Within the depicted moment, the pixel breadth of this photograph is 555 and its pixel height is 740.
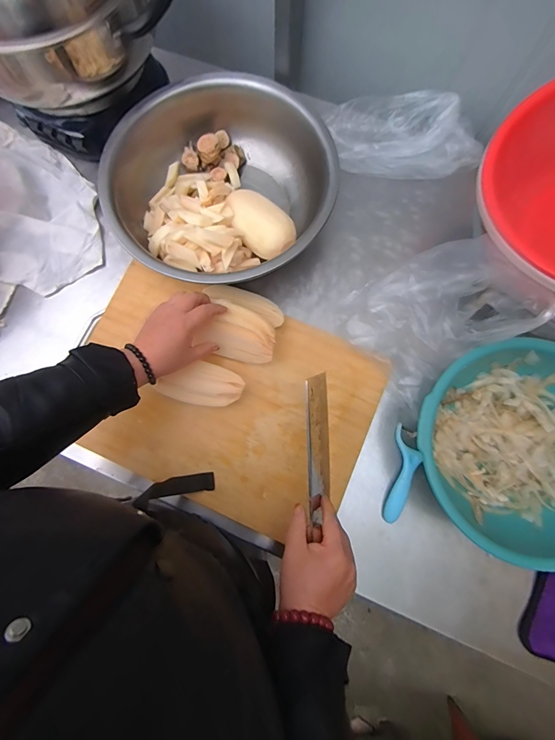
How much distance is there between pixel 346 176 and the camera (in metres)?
0.635

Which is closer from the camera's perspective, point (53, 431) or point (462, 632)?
point (53, 431)

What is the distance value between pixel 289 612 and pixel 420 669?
45.84 inches

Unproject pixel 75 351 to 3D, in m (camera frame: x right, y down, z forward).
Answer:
(-0.254, -0.024, 0.431)

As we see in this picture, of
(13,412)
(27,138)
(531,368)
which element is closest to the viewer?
(13,412)

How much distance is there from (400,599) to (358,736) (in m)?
1.011

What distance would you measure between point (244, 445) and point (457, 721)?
1.206 m

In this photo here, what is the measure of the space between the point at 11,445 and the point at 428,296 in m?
0.531

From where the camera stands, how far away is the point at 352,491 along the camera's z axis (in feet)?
1.799

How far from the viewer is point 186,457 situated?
53.8 cm

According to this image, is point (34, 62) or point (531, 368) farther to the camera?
point (34, 62)

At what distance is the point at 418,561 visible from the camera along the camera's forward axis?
1.769 feet

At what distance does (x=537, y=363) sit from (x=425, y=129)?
1.489ft

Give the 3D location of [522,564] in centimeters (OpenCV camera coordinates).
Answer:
(29.6, 23.5, 43.5)

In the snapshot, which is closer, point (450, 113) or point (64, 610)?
point (64, 610)

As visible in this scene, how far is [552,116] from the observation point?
1.653 ft

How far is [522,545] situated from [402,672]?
1024 mm

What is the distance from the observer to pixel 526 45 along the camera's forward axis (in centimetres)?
57.4

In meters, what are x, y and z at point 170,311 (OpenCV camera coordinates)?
(-0.149, -0.082, 0.475)

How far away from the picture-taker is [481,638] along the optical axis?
51.7 cm

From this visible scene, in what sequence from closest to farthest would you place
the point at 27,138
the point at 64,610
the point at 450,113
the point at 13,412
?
1. the point at 64,610
2. the point at 13,412
3. the point at 450,113
4. the point at 27,138

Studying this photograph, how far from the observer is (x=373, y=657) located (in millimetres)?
1154

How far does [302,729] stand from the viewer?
305mm
